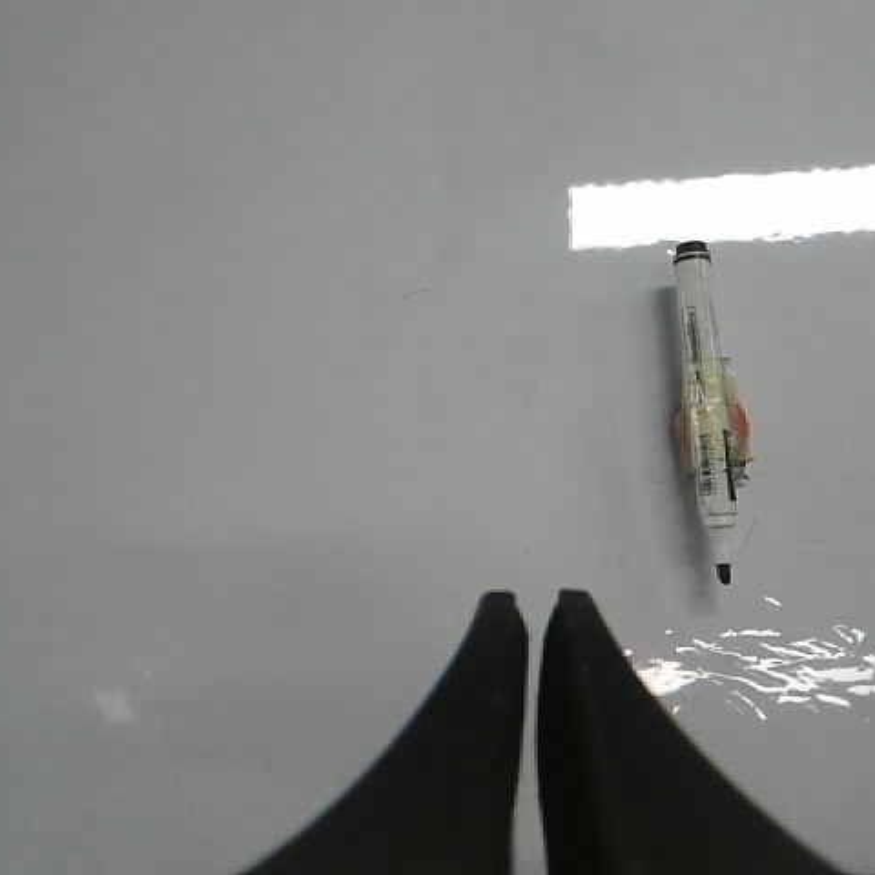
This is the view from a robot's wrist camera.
| the marker L/R of the gripper | right |
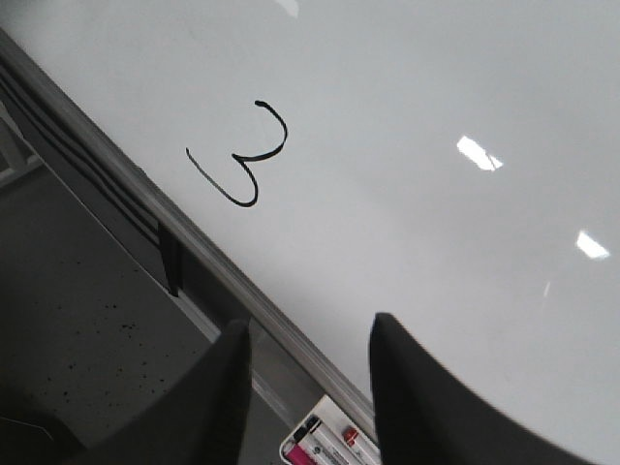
| the marker @ x=364, y=450 L/R of the gripper | right |
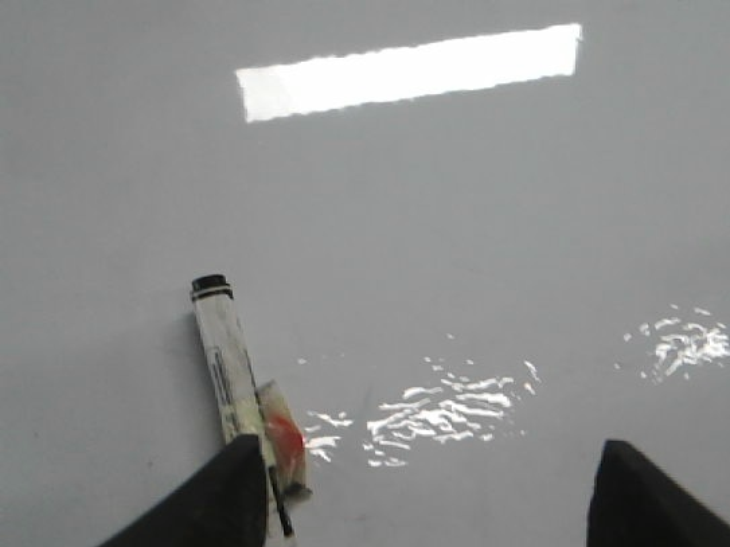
| the whiteboard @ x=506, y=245 L/R of the gripper | right |
